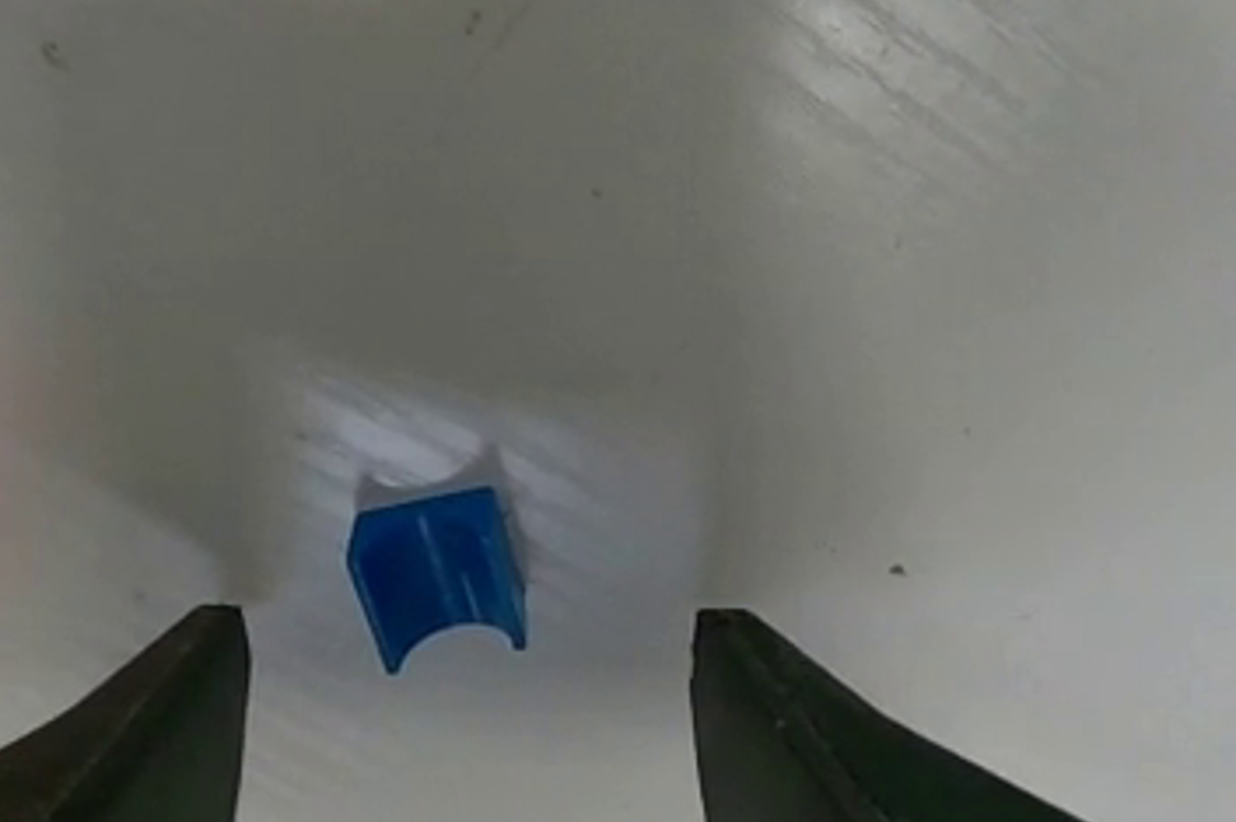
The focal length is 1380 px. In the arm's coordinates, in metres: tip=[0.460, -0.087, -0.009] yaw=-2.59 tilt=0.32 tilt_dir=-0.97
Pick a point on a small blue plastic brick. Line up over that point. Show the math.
Small blue plastic brick: pixel (432, 557)
Going straight down, the gripper lands at: (465, 633)
Gap right in the image ≈ -0.004 m
Gap up in the image ≈ 0.009 m
Image right, in the arm's axes = (cos(yaw), sin(yaw)) = (cos(-2.59), sin(-2.59)) = (-0.852, -0.524)
Image up, in the arm's axes = (-sin(yaw), cos(yaw)) = (0.524, -0.852)
Move = gap right × image right + gap up × image up = -0.004 × (-0.852, -0.524) + 0.009 × (0.524, -0.852) = (0.008, -0.006) m
New position = tip + move = (0.460, -0.087) + (0.008, -0.006) = (0.468, -0.093) m
Distance to move = √(0.008² + (-0.006)²) = 0.010 m
Lined up to begin with (within 0.02 m)? 0.010 < 0.02, so yes
